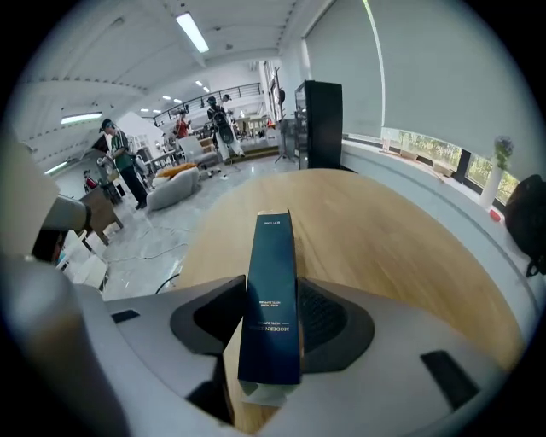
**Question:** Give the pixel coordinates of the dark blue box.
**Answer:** column 275, row 243

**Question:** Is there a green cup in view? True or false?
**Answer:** False

